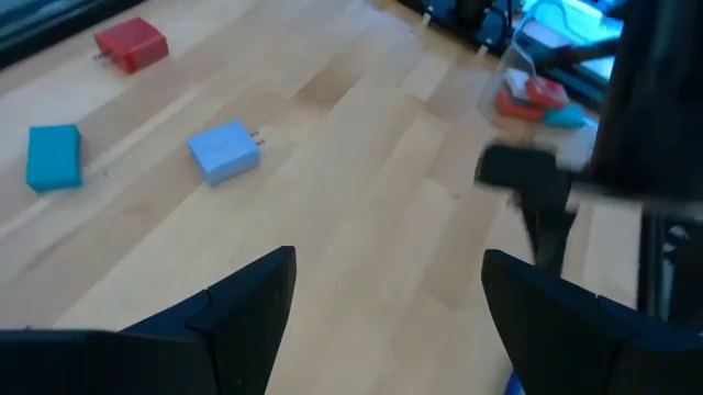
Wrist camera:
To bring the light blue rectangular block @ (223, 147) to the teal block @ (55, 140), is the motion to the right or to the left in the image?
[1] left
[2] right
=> 1
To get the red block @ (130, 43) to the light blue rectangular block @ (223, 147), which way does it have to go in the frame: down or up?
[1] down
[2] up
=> 1
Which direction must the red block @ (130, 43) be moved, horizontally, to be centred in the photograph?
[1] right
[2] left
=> 1
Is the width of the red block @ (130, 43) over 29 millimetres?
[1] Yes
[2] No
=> 1
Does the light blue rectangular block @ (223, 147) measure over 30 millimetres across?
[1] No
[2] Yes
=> 2
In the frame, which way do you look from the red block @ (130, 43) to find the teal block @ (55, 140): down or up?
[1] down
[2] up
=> 1
